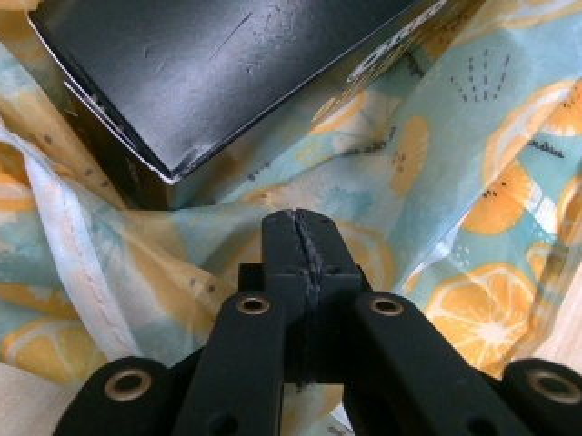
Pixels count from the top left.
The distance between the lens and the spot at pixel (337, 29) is 9.1 cm.
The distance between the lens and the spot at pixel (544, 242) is 15.1 cm.
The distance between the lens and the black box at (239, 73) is 8.2 cm.
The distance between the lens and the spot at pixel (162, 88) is 7.7 cm.
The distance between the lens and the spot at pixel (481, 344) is 13.1 cm.
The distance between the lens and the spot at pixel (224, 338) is 6.0 cm.
